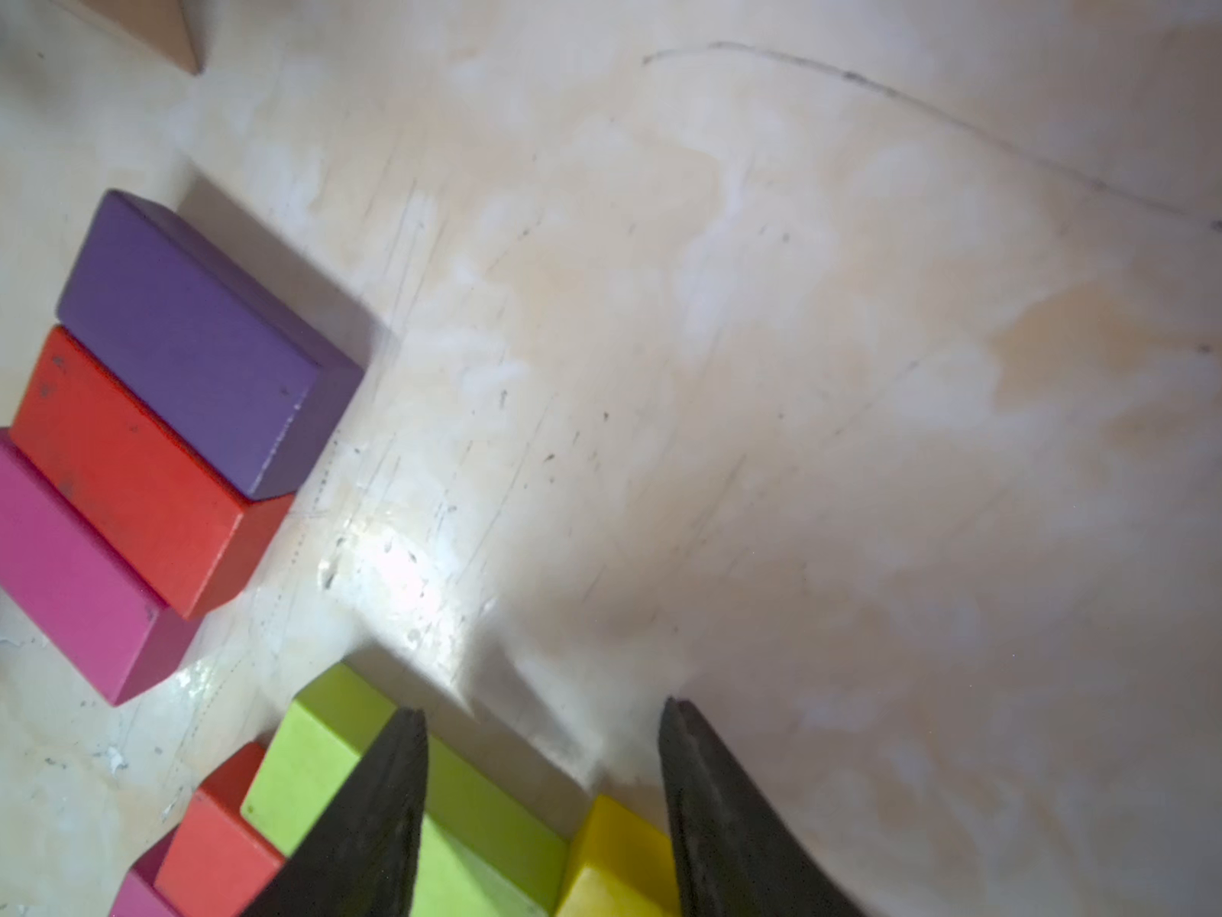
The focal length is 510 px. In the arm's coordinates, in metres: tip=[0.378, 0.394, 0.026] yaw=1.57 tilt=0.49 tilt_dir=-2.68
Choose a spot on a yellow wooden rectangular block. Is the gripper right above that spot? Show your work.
Yellow wooden rectangular block: at (618, 870)
Where the gripper would land: (561, 691)
Gap right in the picture: about 0.014 m
Gap up in the picture: about -0.024 m
Picture right, in the arm's axes = (cos(yaw), sin(yaw)) = (cos(1.57), sin(1.57)) = (0.001, 1.000)
Picture up, in the arm's axes = (-sin(yaw), cos(yaw)) = (-1.000, 0.001)
Move = gap right * picture right + gap up * picture up = 0.014 * (0.001, 1.000) + (-0.024) * (-1.000, 0.001) = (0.024, 0.014) m
Target = tip + move = (0.378, 0.394) + (0.024, 0.014) = (0.402, 0.408) m
Distance to move = sqrt(0.024^2 + 0.014^2) = 0.028 m
Lined up (within 0.02 m)? 0.028 >= 0.02, so no
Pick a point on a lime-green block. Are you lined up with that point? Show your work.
Lime-green block: at (491, 864)
Where the gripper would land: (561, 691)
Gap right in the picture: about -0.011 m
Gap up in the picture: about -0.027 m
Picture right, in the arm's axes = (cos(yaw), sin(yaw)) = (cos(1.57), sin(1.57)) = (0.001, 1.000)
Picture up, in the arm's axes = (-sin(yaw), cos(yaw)) = (-1.000, 0.001)
Move = gap right * picture right + gap up * picture up = -0.011 * (0.001, 1.000) + (-0.027) * (-1.000, 0.001) = (0.027, -0.011) m
Target = tip + move = (0.378, 0.394) + (0.027, -0.011) = (0.405, 0.383) m
Distance to move = sqrt(0.027^2 + (-0.011)^2) = 0.029 m
Lined up (within 0.02 m)? 0.029 >= 0.02, so no
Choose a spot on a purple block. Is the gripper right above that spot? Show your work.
Purple block: at (241, 377)
Where the gripper would land: (561, 691)
Gap right in the picture: about -0.062 m
Gap up in the picture: about 0.062 m
Picture right, in the arm's axes = (cos(yaw), sin(yaw)) = (cos(1.57), sin(1.57)) = (0.001, 1.000)
Picture up, in the arm's axes = (-sin(yaw), cos(yaw)) = (-1.000, 0.001)
Move = gap right * picture right + gap up * picture up = -0.062 * (0.001, 1.000) + 0.062 * (-1.000, 0.001) = (-0.062, -0.062) m
Target = tip + move = (0.378, 0.394) + (-0.062, -0.062) = (0.316, 0.332) m
Distance to move = sqrt((-0.062)^2 + (-0.062)^2) = 0.088 m
Lined up (within 0.02 m)? 0.088 >= 0.02, so no
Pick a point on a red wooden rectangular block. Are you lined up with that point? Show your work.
Red wooden rectangular block: at (190, 533)
Where the gripper would land: (561, 691)
Gap right in the picture: about -0.074 m
Gap up in the picture: about 0.033 m
Picture right, in the arm's axes = (cos(yaw), sin(yaw)) = (cos(1.57), sin(1.57)) = (0.001, 1.000)
Picture up, in the arm's axes = (-sin(yaw), cos(yaw)) = (-1.000, 0.001)
Move = gap right * picture right + gap up * picture up = -0.074 * (0.001, 1.000) + 0.033 * (-1.000, 0.001) = (-0.033, -0.074) m
Target = tip + move = (0.378, 0.394) + (-0.033, -0.074) = (0.345, 0.320) m
Distance to move = sqrt((-0.033)^2 + (-0.074)^2) = 0.081 m
Lined up (within 0.02 m)? 0.081 >= 0.02, so no
